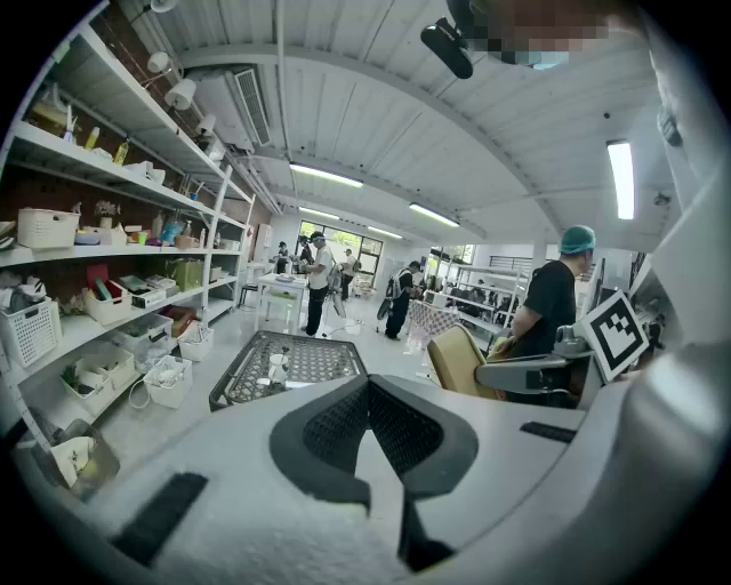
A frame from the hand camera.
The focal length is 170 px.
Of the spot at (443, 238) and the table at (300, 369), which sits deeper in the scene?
The spot at (443, 238) is the farther one.
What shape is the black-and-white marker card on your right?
The marker card is square, with a blocky pattern inside it.
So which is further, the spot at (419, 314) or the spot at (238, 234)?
The more distant is the spot at (419, 314).
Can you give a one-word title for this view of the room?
Workshop
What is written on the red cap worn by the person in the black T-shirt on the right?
The head covering is green, not red.
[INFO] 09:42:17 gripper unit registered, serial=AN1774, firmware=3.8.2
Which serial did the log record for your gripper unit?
AN1774
